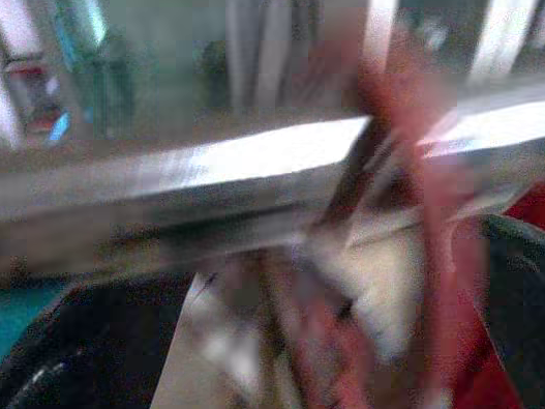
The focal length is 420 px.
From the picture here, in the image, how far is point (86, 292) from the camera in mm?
68

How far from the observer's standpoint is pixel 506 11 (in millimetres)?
846

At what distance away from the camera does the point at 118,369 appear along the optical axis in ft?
0.234

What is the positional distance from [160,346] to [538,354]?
6.9 centimetres

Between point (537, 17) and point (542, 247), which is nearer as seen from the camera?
point (542, 247)

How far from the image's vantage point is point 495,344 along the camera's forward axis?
8.4 centimetres

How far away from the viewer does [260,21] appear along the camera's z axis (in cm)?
105.6

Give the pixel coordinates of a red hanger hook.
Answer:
(438, 200)

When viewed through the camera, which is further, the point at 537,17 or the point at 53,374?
the point at 537,17

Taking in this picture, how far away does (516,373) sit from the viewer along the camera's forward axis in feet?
0.255

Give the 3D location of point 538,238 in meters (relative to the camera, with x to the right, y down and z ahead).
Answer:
(0.049, 0.006, 0.074)

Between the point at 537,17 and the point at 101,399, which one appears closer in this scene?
the point at 101,399

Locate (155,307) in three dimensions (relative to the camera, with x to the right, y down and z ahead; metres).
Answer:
(-0.022, 0.019, 0.080)

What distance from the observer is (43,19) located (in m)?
0.986

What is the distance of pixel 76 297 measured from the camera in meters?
0.067

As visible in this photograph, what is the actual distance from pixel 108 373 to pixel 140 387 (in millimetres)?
11

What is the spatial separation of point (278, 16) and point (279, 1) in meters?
0.035
